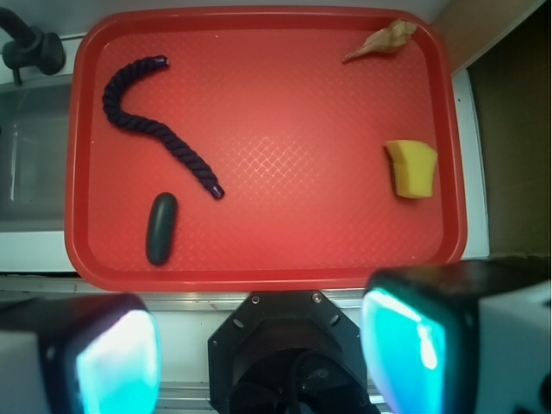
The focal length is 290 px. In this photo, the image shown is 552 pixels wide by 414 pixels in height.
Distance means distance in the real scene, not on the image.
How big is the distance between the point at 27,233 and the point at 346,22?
455 mm

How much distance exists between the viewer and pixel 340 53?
1.088 ft

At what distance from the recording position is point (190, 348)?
308 mm

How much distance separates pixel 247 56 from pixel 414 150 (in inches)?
8.58

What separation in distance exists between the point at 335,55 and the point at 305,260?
244mm

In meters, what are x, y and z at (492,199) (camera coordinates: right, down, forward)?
(0.278, -0.014, 0.324)

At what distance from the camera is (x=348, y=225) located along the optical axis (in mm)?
315

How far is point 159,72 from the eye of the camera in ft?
1.067

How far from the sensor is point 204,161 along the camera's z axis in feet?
1.035

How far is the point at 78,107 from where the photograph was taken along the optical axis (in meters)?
0.306

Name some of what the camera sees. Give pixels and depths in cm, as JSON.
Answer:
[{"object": "pickle", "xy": [161, 227], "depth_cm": 29.5}]

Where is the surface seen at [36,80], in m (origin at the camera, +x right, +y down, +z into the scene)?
(-0.286, -0.166, 0.332)

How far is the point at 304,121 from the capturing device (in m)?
0.324

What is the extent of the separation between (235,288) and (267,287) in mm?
33

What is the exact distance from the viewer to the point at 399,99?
1.079 ft
